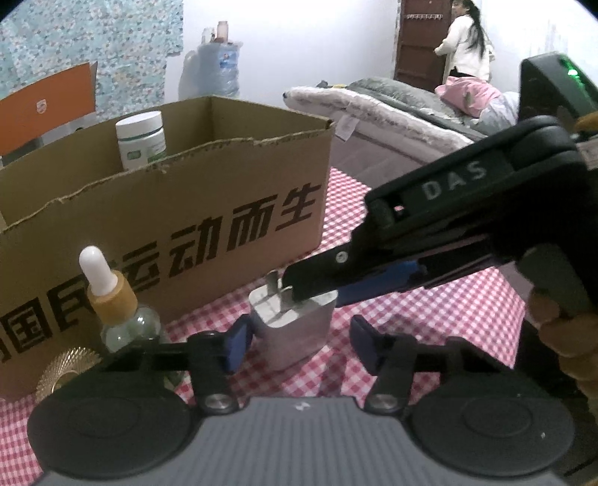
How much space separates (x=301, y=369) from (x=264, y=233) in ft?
0.30

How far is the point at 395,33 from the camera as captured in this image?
2111 mm

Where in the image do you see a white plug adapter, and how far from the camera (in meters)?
(293, 331), 0.133 meters

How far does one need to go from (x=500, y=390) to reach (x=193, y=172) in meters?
0.15

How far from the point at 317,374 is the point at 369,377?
3.1cm

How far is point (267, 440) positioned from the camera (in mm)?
48

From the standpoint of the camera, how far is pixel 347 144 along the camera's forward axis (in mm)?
636

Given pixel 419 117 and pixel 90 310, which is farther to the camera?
pixel 419 117

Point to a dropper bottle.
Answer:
(120, 312)

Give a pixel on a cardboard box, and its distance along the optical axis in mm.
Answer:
(209, 232), 159 mm

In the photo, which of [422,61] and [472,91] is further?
[422,61]

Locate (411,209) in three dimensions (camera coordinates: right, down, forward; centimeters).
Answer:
(3.4, -1.4, 8.0)

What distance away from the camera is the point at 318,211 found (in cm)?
21.4

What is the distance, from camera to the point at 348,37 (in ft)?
6.10

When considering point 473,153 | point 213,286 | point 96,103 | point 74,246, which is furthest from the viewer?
point 96,103

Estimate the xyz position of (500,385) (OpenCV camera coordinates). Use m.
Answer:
(0.054, 0.036, 0.056)

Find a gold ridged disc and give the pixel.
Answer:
(67,370)

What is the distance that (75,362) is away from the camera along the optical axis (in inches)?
3.75

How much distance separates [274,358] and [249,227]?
3.28 inches

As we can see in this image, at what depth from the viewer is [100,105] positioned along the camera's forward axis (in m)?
1.14

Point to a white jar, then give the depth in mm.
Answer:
(141, 139), 226 mm

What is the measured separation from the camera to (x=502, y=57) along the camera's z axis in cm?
149.5
